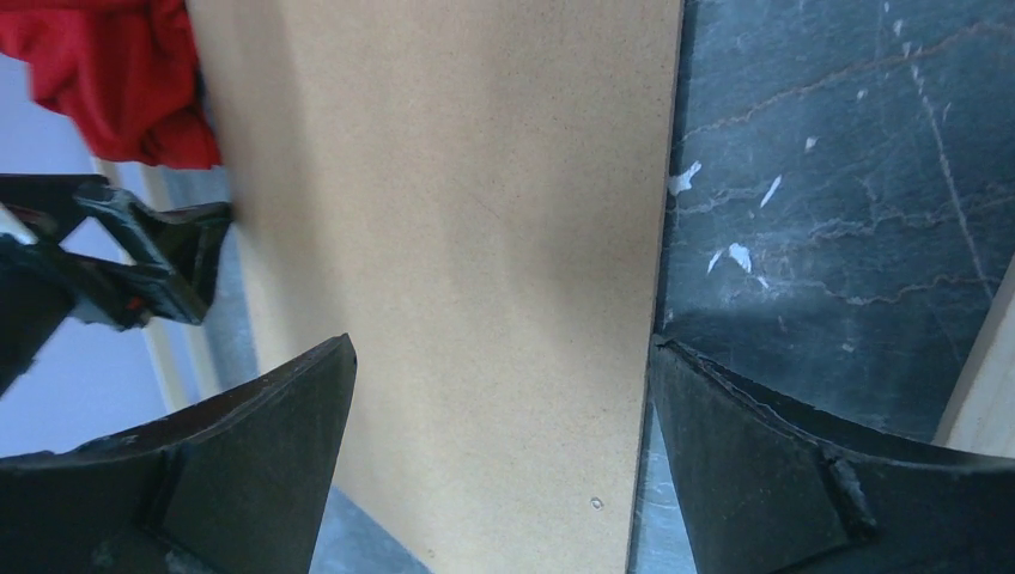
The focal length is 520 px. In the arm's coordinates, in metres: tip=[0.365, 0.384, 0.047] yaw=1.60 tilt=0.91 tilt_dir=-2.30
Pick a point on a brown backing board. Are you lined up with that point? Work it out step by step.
Brown backing board: at (445, 128)
Where the gripper would land if it went straight down: (568, 316)
Error right in the image: about -0.055 m
Error up in the image: about 0.060 m
Image right, in the arm's axes = (cos(yaw), sin(yaw)) = (cos(1.60), sin(1.60)) = (-0.029, 1.000)
Image up, in the arm's axes = (-sin(yaw), cos(yaw)) = (-1.000, -0.029)
Move = error right * image right + error up * image up = -0.055 * (-0.029, 1.000) + 0.060 * (-1.000, -0.029) = (-0.058, -0.057) m
New position = tip + move = (0.365, 0.384) + (-0.058, -0.057) = (0.307, 0.327) m
Distance to move = sqrt((-0.058)^2 + (-0.057)^2) = 0.081 m
Lined up (within 0.02 m)? 0.081 >= 0.02, so no
